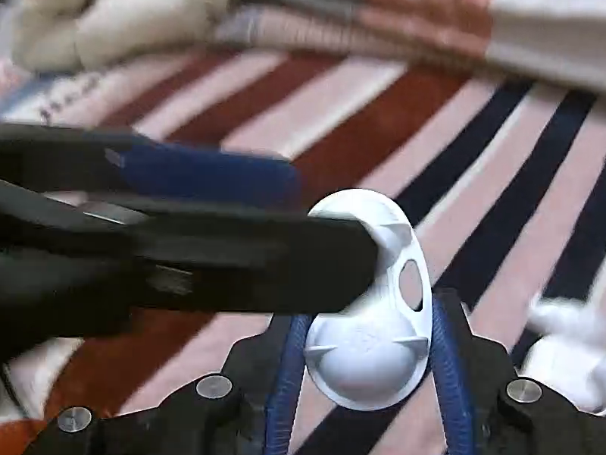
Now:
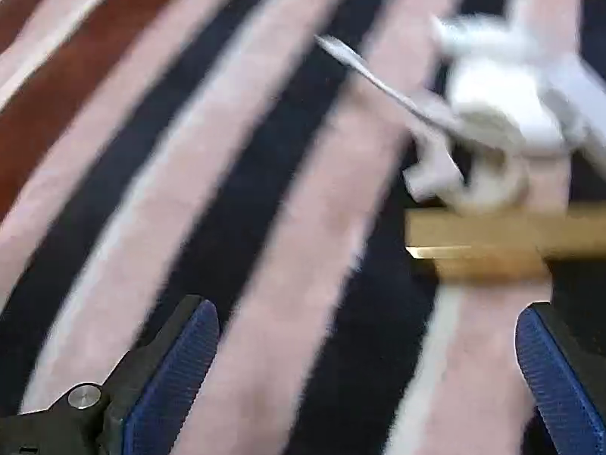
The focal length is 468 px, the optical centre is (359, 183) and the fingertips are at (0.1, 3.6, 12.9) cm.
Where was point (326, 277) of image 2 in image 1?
out of view
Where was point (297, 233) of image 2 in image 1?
[398, 443]
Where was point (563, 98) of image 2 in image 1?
[605, 383]
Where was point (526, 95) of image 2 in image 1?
[579, 376]
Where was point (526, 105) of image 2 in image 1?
[577, 385]
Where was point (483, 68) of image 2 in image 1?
[555, 346]
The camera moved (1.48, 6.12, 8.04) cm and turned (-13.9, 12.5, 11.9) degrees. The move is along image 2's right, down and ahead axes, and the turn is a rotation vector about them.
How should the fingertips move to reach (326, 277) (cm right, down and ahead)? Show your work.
Same point in image 1: out of view, so can't triangulate
Depth ≈ 16.3 cm
Right of the camera = (x − centre x) × depth ÷ focal length = (326 − 359) × 16.3 ÷ 468 = -1.1 cm
Down from the camera = (y − centre y) × depth ÷ focal length = (277 − 183) × 16.3 ÷ 468 = 3.3 cm
Offset = (right, down, depth) − fingertips = (-1.1, 3.3, 16.3) − (0.1, 3.6, 12.9) = (-1.2, -0.3, 3.4) cm
Would the fingertips close on that exact spot? no
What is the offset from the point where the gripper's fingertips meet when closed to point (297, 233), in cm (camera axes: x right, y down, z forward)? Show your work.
Same point in image 1: (398, 443)
Lens distortion: too large to triangulate
Depth ≈ 17.3 cm
Right of the camera = (x − centre x) × depth ÷ focal length = (297 − 359) × 17.3 ÷ 468 = -2.3 cm
Down from the camera = (y − centre y) × depth ÷ focal length = (233 − 183) × 17.3 ÷ 468 = 1.8 cm
Offset = (right, down, depth) − fingertips = (-2.3, 1.8, 17.3) − (0.1, 3.6, 12.9) = (-2.4, -1.8, 4.4) cm
Would the fingertips close on that exact spot? no
